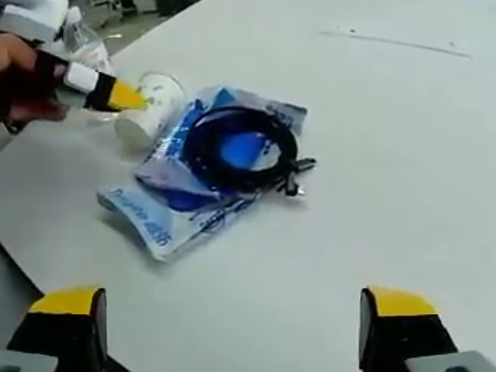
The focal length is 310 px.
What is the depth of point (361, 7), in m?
0.605
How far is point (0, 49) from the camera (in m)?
0.210
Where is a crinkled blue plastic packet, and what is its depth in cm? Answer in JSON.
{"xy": [173, 211], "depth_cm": 27.4}
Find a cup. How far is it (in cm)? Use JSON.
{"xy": [139, 127], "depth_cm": 33.2}
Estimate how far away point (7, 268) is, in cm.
27.0
